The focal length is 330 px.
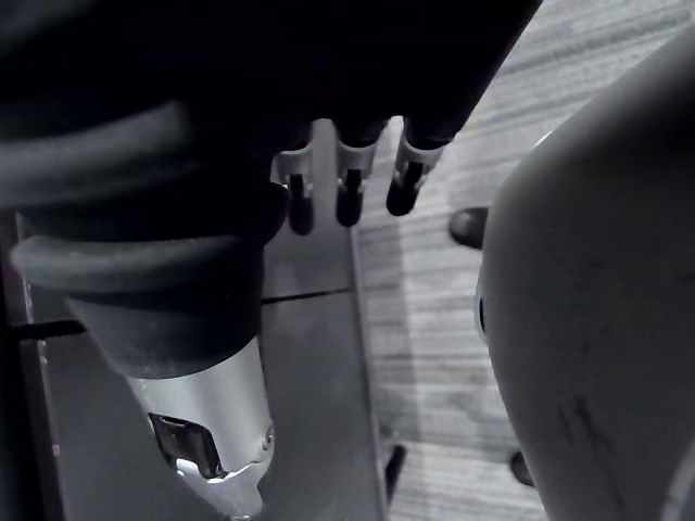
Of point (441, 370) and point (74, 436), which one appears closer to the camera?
point (74, 436)

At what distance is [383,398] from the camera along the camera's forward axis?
26.39 inches

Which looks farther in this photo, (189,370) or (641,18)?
(641,18)

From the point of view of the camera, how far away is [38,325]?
0.132m

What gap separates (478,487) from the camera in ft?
1.948

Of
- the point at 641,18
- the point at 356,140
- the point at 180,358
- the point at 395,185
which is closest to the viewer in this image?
the point at 180,358

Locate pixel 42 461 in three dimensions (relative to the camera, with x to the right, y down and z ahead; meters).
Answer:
(-0.116, 0.075, 0.127)

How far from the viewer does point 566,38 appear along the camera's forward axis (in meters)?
0.516

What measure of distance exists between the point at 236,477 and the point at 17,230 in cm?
13.0

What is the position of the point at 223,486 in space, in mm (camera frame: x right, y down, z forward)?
(-28, 53, 80)

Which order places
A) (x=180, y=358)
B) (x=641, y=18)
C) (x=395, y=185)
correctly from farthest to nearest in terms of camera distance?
(x=641, y=18)
(x=395, y=185)
(x=180, y=358)

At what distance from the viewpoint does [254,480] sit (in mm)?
87

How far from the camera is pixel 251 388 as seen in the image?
0.076 m

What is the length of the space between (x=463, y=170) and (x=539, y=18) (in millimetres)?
259

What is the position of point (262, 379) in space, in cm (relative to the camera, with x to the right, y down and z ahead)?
(-1.9, 2.7, 8.2)

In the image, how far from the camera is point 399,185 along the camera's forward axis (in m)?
0.160

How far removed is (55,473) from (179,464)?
0.343 ft

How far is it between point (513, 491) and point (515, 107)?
2.148ft

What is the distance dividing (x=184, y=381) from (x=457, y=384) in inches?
24.61

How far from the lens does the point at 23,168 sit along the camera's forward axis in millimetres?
41

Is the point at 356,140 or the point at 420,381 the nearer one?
the point at 356,140

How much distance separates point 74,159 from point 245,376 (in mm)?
51

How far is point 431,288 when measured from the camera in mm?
623
